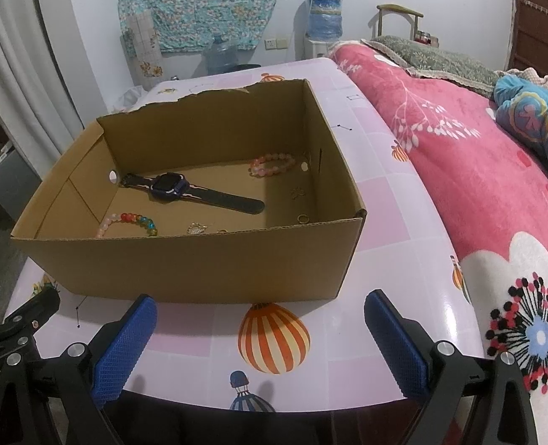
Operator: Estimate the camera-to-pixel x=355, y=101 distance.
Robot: Looks like 43.8 centimeters.
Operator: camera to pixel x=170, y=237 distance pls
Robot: 14.1 centimeters.
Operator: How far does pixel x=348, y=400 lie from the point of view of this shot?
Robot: Its depth is about 16.0 centimeters.
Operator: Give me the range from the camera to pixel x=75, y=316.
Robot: Around 21.2 centimeters.
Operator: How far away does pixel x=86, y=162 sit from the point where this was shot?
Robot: Maybe 26.5 centimeters.
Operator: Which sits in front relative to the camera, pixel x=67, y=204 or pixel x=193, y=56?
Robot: I'd say pixel x=67, y=204.
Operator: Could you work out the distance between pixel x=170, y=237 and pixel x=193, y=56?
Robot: Close to 205.1 centimeters.
